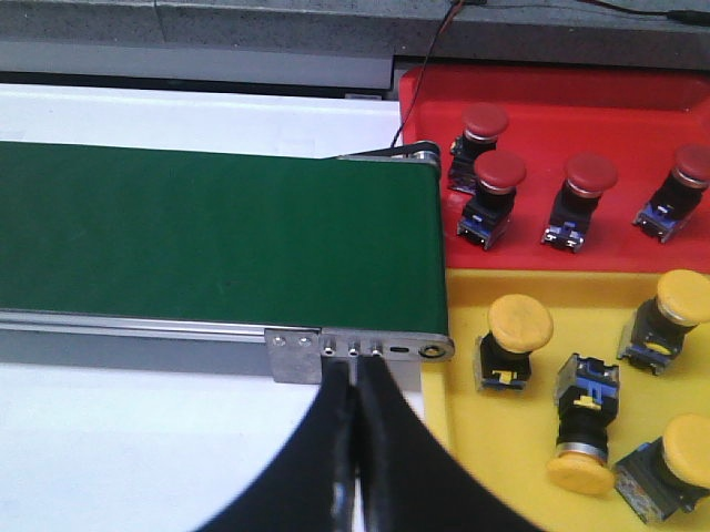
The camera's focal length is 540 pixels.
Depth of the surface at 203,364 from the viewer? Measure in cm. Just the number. 38.6
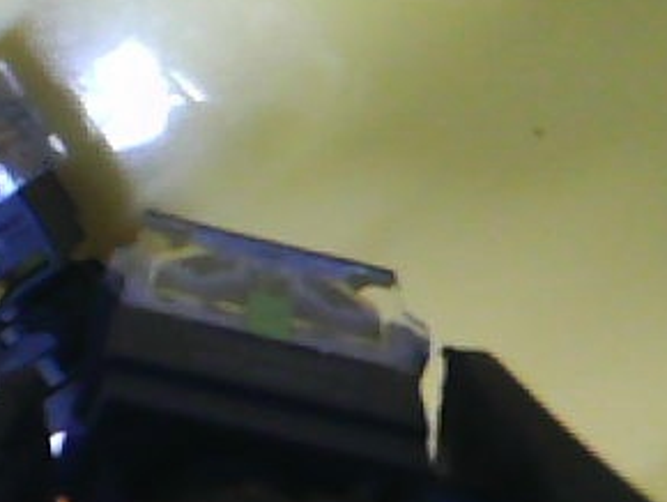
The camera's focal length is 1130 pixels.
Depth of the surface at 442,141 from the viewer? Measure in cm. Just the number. 20.7
